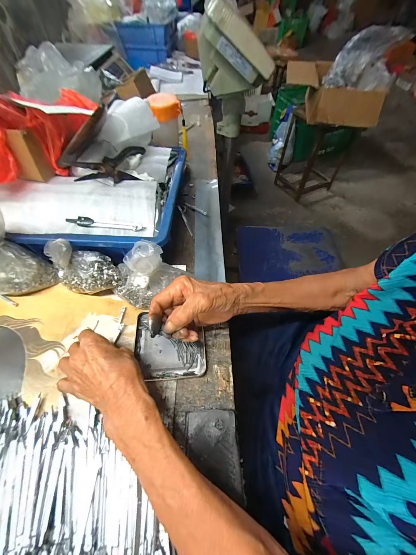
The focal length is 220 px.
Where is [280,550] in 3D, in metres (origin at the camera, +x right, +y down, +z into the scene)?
(0.054, 0.203, 0.167)

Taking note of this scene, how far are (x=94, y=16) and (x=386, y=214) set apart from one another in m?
2.024

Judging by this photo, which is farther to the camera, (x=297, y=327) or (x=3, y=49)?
(x=3, y=49)

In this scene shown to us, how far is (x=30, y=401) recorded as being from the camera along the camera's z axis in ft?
0.909

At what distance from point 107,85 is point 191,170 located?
38.2 cm

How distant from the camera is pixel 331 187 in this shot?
1.568 meters

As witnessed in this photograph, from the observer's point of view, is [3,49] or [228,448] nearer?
[228,448]

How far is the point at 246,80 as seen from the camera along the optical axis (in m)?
0.485

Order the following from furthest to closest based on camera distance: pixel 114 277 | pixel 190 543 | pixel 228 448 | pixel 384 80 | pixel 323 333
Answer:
pixel 384 80, pixel 114 277, pixel 323 333, pixel 228 448, pixel 190 543

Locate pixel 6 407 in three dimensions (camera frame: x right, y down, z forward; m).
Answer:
(-0.240, 0.155, 0.268)

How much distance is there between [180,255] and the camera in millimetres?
407

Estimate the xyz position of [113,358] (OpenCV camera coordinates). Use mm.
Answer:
(-98, 84, 232)

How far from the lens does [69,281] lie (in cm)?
34.4

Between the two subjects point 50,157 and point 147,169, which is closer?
point 50,157

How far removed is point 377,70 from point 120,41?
4.307 feet

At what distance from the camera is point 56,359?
0.309m

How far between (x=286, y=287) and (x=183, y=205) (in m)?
0.293

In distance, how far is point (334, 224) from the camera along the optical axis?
137.7cm

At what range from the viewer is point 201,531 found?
15.8 cm

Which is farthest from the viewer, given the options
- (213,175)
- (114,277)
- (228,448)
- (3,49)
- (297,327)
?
(3,49)

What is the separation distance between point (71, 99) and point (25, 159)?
0.192 m

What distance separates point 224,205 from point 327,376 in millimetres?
1325

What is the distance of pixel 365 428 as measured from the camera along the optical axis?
8.60 inches
